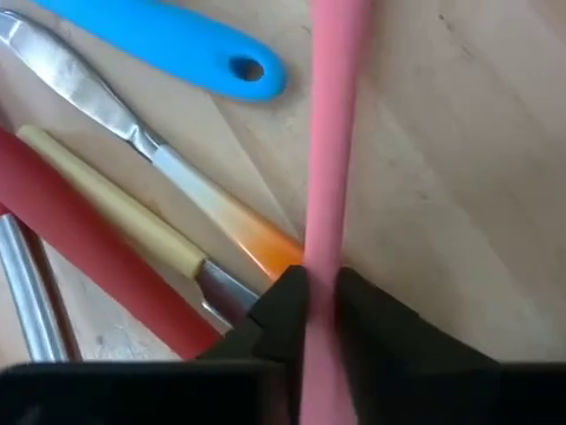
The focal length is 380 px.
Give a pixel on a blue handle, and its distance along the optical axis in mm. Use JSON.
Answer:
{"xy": [176, 43], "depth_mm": 132}

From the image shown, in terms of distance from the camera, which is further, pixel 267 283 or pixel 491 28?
pixel 267 283

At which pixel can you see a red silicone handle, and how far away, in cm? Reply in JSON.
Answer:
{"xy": [45, 202], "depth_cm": 14.0}

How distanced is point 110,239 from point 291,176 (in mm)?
69

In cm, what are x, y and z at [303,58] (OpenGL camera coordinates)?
(0.7, 5.1, -12.7)

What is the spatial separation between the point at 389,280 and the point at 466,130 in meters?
0.050

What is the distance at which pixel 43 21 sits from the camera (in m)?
0.174

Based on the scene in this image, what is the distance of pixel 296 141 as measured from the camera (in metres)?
0.129

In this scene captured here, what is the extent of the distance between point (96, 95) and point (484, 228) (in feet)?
0.511

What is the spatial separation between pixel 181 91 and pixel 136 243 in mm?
60

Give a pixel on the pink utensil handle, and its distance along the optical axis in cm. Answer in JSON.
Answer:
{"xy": [326, 141], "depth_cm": 11.9}

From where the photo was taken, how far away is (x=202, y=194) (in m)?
0.141

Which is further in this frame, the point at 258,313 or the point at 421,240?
the point at 421,240

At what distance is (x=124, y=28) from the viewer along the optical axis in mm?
142

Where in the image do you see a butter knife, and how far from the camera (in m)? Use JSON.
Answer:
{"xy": [117, 118], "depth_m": 0.157}

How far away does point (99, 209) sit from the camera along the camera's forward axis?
0.146 meters

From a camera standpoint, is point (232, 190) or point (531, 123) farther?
point (232, 190)

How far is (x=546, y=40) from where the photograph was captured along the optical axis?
0.101 metres

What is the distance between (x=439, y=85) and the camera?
0.111 metres

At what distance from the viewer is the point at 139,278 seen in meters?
0.130

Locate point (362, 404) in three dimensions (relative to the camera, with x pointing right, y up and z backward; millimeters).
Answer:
(17, -40, -79)
